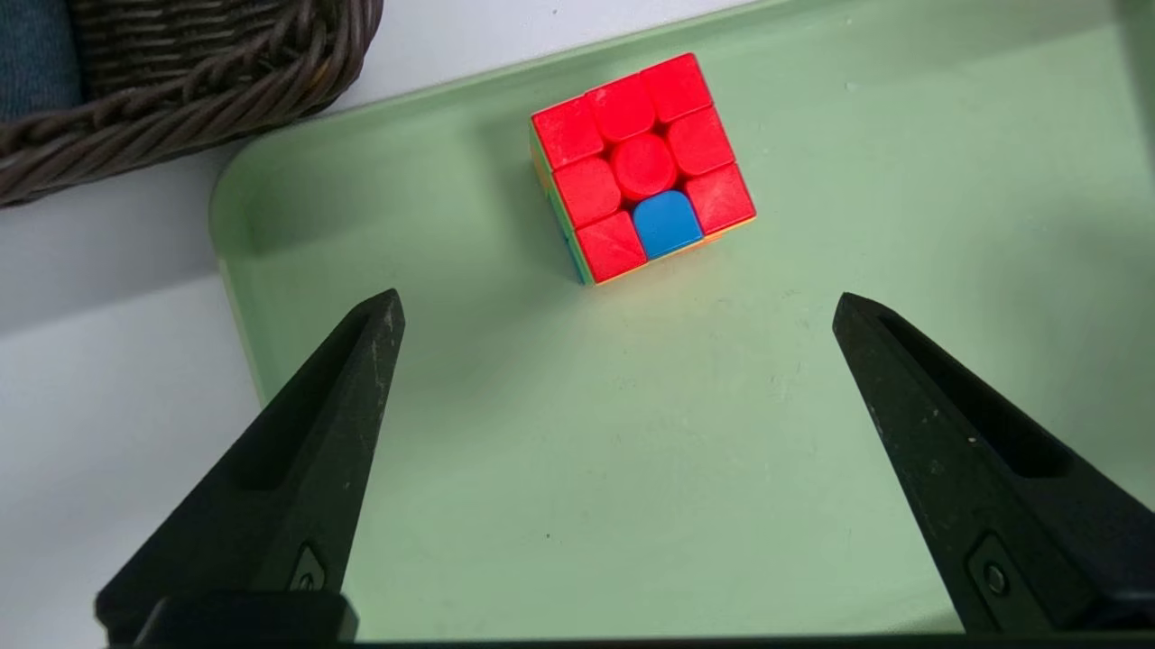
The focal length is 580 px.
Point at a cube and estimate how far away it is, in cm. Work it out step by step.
Position in the image: (643, 164)
Opposite edges: (604, 85), (672, 254)
Apparent size = √((672 - 604)² + (254 - 85)²) = 182 px
Actual size ≈ 5.6 cm
Distance = focal length × actual size / apparent size = 580 × 5.6 / 182 = 17.8 cm
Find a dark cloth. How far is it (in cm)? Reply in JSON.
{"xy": [32, 55], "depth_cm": 18.3}
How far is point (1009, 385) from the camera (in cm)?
24.1
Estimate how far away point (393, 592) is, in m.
0.23
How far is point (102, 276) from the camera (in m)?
0.23
